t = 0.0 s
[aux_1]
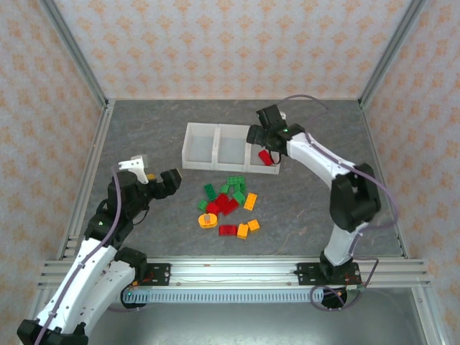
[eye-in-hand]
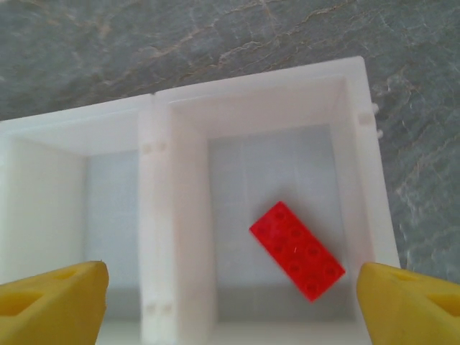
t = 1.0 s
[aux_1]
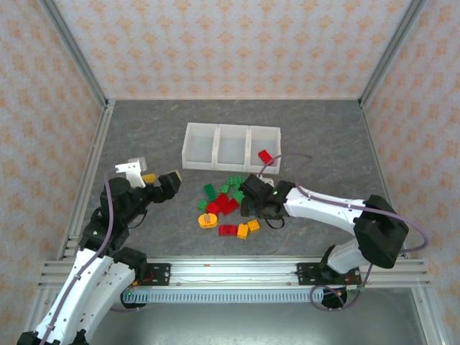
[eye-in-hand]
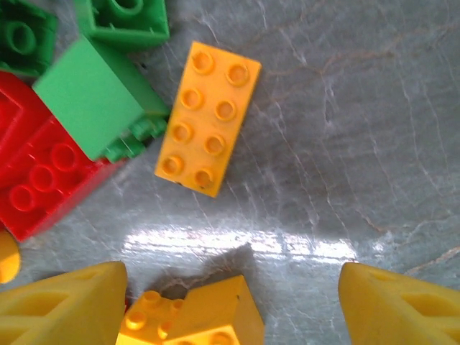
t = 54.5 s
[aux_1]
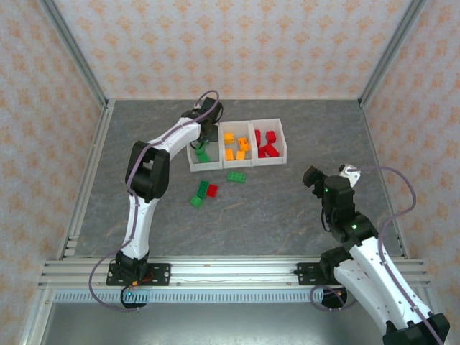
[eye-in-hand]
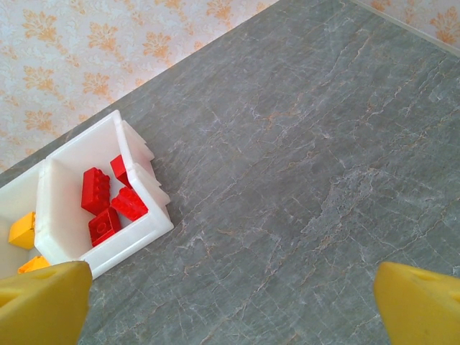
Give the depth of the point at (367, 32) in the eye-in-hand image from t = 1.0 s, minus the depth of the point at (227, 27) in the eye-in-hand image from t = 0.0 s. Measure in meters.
-0.138 metres

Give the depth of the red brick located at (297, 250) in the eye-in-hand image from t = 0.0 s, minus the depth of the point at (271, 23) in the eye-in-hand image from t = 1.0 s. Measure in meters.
0.066 metres

